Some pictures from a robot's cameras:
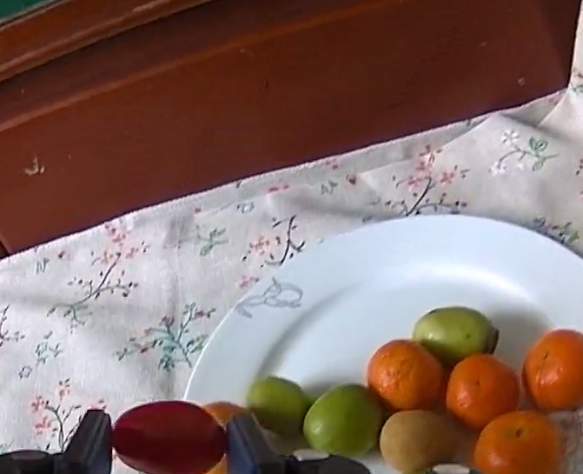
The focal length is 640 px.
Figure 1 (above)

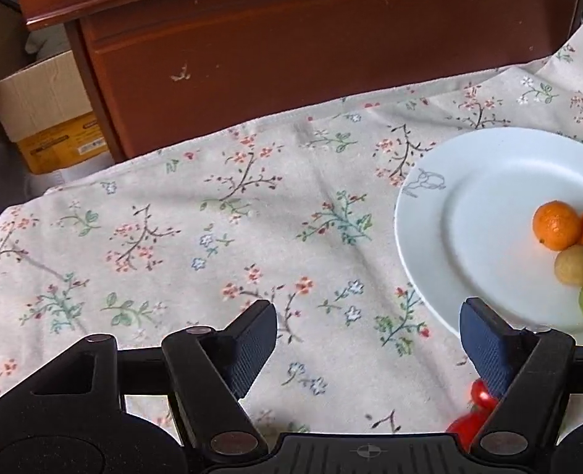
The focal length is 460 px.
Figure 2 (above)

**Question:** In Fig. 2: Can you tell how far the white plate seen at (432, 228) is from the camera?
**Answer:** 11.0 inches.

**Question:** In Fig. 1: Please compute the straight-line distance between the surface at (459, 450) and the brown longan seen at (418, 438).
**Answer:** 0.9 inches.

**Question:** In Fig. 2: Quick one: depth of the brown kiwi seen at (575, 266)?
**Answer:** 9.2 inches.

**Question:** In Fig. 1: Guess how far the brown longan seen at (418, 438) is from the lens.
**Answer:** 9.1 inches.

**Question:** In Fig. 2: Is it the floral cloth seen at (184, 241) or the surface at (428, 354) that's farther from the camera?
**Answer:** The floral cloth seen at (184, 241).

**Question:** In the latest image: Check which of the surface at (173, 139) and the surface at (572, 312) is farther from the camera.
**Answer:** The surface at (173, 139).

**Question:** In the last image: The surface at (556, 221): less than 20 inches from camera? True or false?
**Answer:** True.

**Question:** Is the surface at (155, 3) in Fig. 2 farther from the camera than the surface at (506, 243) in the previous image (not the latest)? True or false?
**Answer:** False.

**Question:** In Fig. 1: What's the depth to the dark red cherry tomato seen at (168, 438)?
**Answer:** 5.3 inches.

